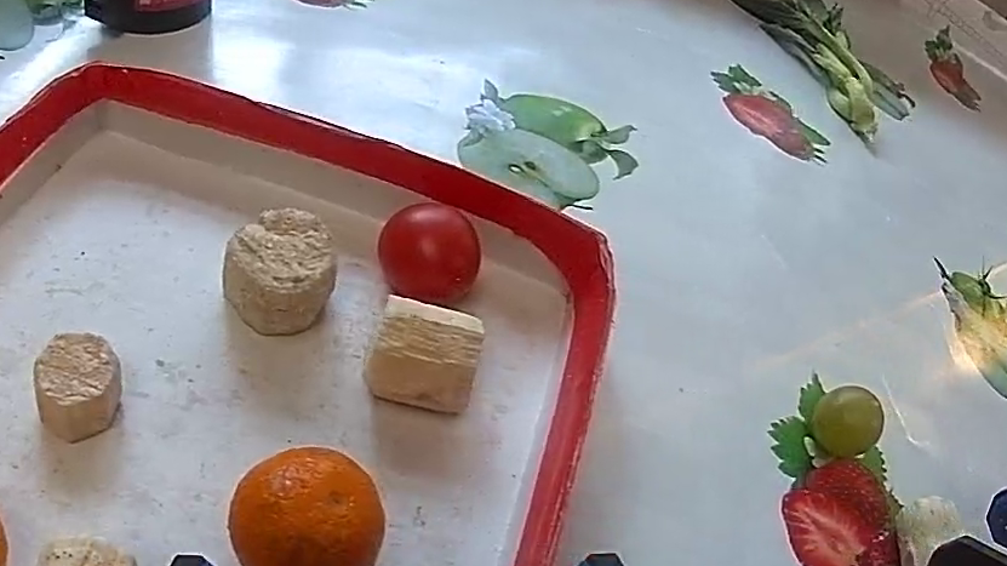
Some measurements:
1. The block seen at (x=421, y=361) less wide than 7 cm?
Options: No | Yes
Yes
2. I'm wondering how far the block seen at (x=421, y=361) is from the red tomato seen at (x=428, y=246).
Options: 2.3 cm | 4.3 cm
4.3 cm
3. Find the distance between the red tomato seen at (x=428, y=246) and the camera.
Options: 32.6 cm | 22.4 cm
22.4 cm
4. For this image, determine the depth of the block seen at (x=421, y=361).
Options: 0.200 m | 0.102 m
0.200 m
